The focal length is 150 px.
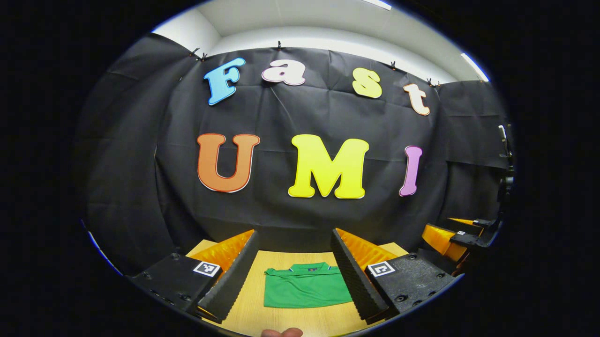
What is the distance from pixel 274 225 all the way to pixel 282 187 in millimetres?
195

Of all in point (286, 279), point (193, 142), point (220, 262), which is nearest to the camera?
point (220, 262)

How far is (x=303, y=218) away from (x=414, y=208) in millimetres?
640

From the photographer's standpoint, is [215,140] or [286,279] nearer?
[286,279]

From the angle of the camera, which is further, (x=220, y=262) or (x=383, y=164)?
(x=383, y=164)

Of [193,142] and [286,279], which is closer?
[286,279]

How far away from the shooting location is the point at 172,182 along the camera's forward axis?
0.540 meters

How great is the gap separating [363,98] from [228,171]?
780 millimetres

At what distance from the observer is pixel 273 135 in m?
0.625

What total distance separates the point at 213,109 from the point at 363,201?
89.7 cm

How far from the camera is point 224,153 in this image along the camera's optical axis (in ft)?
1.989

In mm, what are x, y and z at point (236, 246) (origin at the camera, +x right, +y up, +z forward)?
(-52, -72, 103)

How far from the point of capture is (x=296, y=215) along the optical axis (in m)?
0.613

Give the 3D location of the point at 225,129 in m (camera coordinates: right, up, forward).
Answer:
(-0.338, 0.220, 0.614)

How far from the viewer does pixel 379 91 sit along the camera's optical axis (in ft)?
2.137

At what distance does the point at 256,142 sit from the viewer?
24.35 inches

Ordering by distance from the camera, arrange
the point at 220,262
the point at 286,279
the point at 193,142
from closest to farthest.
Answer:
the point at 220,262, the point at 286,279, the point at 193,142

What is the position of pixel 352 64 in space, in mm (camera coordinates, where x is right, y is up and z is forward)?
(327, 743, 644)

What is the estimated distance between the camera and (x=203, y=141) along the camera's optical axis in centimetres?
59.5

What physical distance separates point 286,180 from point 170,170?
1.908 ft

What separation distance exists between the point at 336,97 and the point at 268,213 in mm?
696

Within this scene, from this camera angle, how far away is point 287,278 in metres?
0.425

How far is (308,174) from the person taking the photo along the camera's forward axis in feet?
2.037
